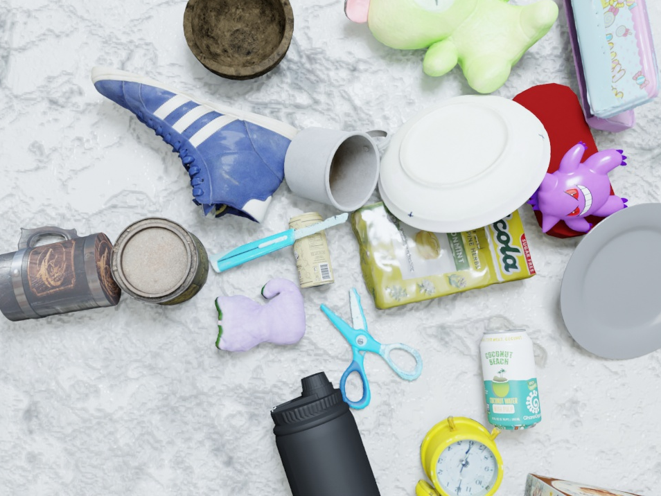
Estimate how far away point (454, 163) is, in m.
0.651
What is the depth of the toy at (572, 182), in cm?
66.1
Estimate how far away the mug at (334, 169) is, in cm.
68.7
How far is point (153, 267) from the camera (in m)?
0.644
